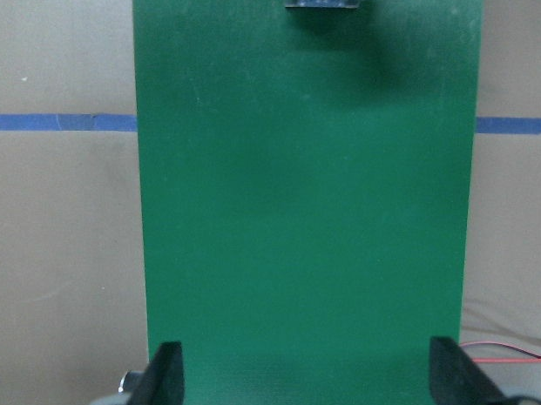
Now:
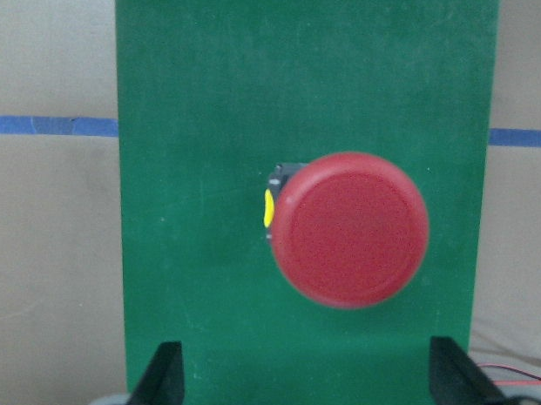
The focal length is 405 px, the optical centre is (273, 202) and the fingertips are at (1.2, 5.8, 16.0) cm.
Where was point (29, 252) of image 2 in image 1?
[54, 239]
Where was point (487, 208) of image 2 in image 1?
[480, 195]
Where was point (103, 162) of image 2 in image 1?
[123, 155]
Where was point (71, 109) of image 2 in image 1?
[92, 107]
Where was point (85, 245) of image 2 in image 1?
[107, 232]
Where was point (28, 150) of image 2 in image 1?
[54, 145]
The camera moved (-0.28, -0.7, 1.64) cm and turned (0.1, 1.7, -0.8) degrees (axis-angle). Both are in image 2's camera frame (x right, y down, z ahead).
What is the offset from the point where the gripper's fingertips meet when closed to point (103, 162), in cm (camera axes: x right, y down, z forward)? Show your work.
Same point in image 1: (123, 155)
Lens distortion: small
With the camera's turn undone = (123, 155) rotated by (-0.1, -1.7, 0.8) degrees = (110, 153)
Disparity in y = 153 - 162 = -9 px, too small to triangulate
Estimated depth ≈ 23.3 cm
Right of the camera = (x - centre x) * depth / focal length = (103 - 273) * 23.3 / 405 = -9.8 cm
Down from the camera = (y - centre y) * depth / focal length = (162 - 202) * 23.3 / 405 = -2.3 cm
From the fingertips = (right, down, depth) - fingertips = (-9.8, -2.3, 23.3) - (1.2, 5.8, 16.0) = (-11.0, -8.1, 7.3) cm
If I closed now, would that point be between the fingertips? no
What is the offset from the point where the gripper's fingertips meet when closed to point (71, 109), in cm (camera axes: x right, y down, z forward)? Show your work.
Same point in image 1: (92, 107)
Lens distortion: small
With the camera's turn undone = (92, 107) rotated by (-0.1, -1.7, 0.8) degrees = (79, 104)
Disparity in x = 79 - 71 = 8 px, too small to triangulate
Estimated depth ≈ 22.8 cm
Right of the camera = (x - centre x) * depth / focal length = (71 - 273) * 22.8 / 405 = -11.4 cm
Down from the camera = (y - centre y) * depth / focal length = (109 - 202) * 22.8 / 405 = -5.2 cm
From the fingertips = (right, down, depth) - fingertips = (-11.4, -5.2, 22.8) - (1.2, 5.8, 16.0) = (-12.6, -11.0, 6.8) cm
If I closed now, would that point be between the fingertips? no
